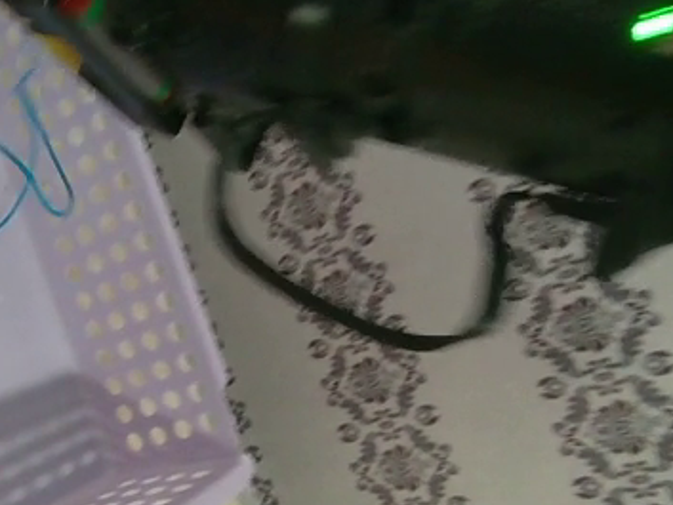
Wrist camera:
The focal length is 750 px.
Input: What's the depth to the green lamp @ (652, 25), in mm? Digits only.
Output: 128
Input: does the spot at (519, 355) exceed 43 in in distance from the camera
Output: Nope
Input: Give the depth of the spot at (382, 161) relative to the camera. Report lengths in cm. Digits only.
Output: 46.8
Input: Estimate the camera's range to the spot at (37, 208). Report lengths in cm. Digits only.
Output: 35.7
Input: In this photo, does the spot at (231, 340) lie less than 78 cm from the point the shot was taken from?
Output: Yep
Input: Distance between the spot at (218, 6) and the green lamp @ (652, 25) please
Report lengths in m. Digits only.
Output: 0.079
